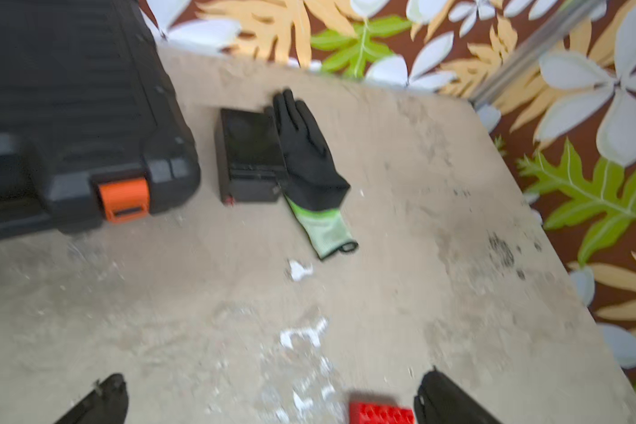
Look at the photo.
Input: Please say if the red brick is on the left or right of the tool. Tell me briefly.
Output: Right, no doubt.
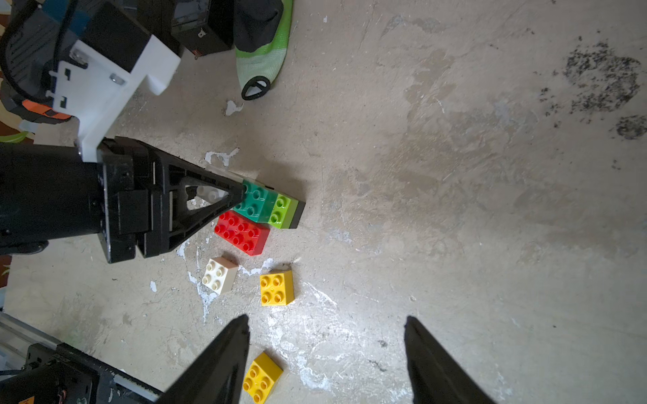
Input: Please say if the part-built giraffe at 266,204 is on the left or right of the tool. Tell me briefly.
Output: Left, no doubt.
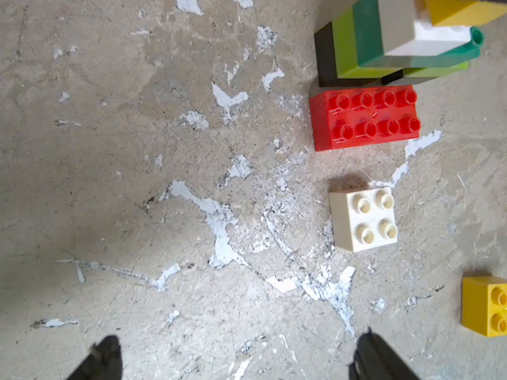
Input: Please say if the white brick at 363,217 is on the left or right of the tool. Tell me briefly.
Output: Right, no doubt.
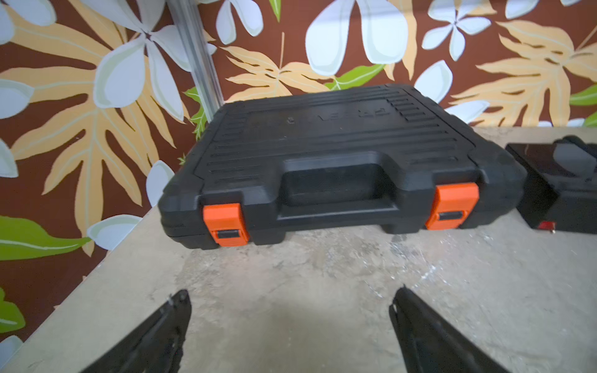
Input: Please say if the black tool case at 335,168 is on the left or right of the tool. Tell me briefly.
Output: Right, no doubt.
